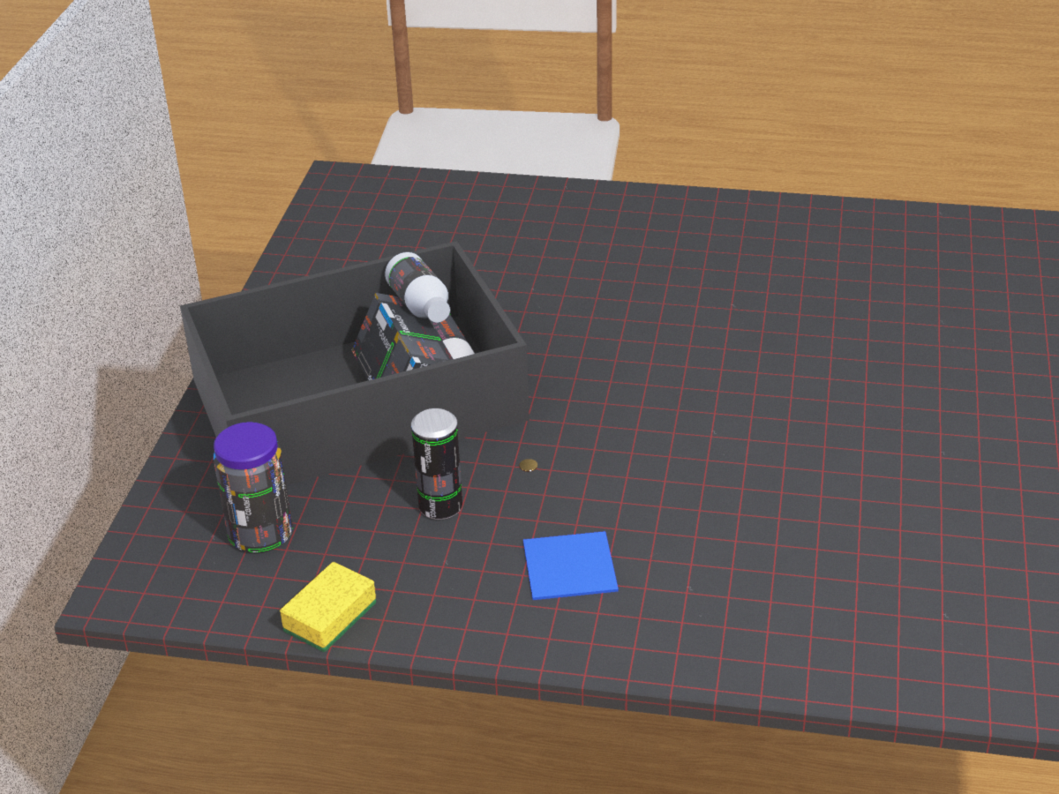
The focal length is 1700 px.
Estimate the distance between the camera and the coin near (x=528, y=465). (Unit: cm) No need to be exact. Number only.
210
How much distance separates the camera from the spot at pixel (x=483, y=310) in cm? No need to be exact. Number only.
222
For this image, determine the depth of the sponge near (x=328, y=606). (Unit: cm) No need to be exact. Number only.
187
